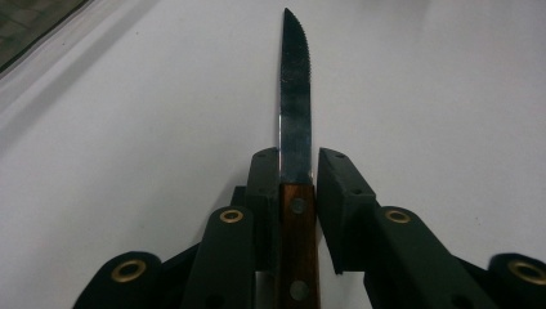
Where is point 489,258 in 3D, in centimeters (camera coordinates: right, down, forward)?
(8.1, 3.9, 10.3)

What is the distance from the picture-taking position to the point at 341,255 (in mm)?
72

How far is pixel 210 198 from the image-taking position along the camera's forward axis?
0.107 metres

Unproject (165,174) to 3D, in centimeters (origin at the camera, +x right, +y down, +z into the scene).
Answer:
(-4.2, 0.8, 11.0)

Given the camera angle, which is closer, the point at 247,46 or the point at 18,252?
the point at 18,252

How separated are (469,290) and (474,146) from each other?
10.2 cm

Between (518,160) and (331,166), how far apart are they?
98 millimetres

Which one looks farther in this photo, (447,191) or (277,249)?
(447,191)

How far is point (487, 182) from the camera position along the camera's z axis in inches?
4.59

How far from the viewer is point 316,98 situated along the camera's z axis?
12.8cm

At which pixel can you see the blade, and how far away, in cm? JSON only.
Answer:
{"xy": [295, 97], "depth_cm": 11.8}

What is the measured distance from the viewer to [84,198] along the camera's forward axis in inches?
4.09

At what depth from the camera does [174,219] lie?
10.3 cm

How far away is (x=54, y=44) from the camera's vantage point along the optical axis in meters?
0.136

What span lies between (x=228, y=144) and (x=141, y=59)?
0.210 feet

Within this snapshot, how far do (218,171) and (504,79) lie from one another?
0.152 metres

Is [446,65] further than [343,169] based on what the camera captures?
Yes

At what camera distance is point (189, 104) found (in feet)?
0.410

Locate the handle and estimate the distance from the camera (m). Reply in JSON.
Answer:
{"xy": [296, 245], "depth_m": 0.080}
